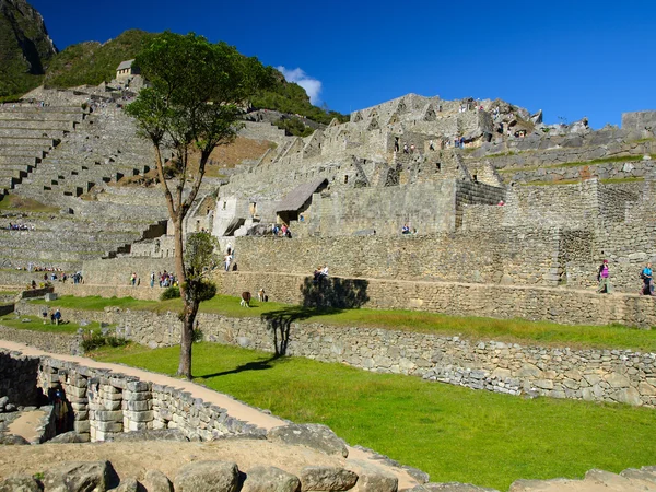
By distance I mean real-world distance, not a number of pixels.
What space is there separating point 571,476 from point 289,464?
457 cm

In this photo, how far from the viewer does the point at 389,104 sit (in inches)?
2375

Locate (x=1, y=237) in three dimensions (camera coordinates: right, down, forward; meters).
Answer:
(-28.16, -0.71, 50.16)

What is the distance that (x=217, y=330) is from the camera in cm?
2369

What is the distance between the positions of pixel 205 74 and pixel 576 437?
15.9 meters

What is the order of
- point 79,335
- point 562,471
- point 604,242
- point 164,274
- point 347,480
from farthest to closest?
1. point 164,274
2. point 79,335
3. point 604,242
4. point 562,471
5. point 347,480

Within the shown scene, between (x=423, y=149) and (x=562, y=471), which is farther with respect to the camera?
(x=423, y=149)

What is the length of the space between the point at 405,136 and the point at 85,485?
122 ft

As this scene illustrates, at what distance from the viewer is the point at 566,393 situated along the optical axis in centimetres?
1306

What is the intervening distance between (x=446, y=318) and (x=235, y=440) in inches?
427

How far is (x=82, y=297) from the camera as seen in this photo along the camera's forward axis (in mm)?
40500

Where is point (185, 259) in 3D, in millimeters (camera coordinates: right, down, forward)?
(-5389, 516, 21953)

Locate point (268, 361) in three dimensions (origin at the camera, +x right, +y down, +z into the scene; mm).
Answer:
(-2031, 3932, 19812)

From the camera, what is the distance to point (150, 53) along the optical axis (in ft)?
64.4

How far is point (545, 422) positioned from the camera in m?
11.5

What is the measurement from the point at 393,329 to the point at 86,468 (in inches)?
477

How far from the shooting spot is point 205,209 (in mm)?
52656

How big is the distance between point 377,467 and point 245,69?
16463 millimetres

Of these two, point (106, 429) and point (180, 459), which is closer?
point (180, 459)

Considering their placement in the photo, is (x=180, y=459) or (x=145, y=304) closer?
(x=180, y=459)

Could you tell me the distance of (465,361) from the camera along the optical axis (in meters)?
15.1

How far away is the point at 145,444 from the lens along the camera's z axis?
7293 millimetres

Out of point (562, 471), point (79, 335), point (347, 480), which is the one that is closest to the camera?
point (347, 480)
